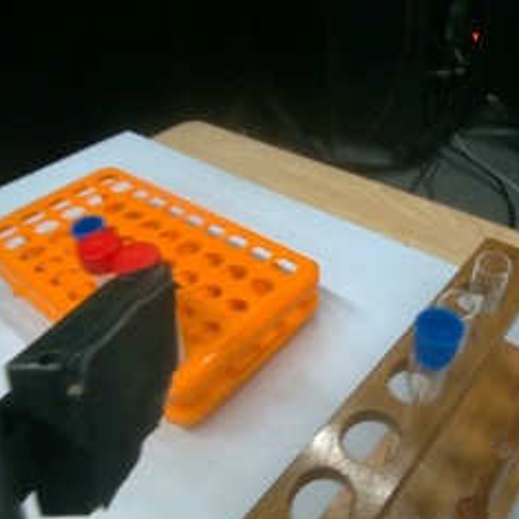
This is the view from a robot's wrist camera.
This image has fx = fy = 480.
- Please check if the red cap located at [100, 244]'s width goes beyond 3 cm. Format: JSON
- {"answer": false}
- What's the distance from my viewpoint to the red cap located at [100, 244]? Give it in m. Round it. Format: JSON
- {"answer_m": 0.22}
